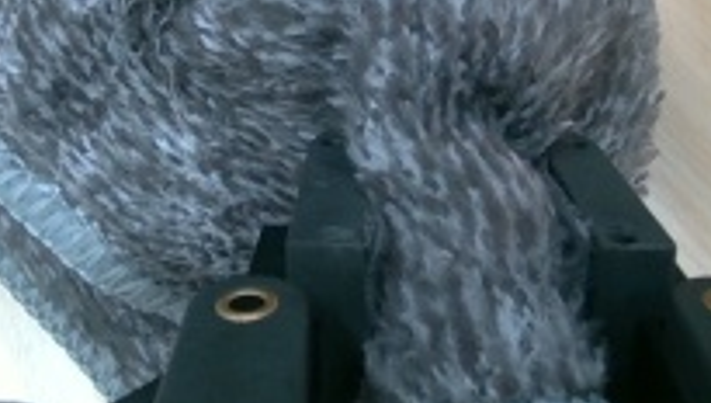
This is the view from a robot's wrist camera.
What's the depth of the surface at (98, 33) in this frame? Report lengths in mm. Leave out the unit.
119
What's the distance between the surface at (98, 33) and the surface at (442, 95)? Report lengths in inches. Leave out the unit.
2.4
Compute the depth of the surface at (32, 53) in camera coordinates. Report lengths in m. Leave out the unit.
0.119
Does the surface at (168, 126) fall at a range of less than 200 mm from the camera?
yes
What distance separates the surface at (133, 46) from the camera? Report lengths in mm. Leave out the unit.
120
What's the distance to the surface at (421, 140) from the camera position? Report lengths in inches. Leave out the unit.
3.3
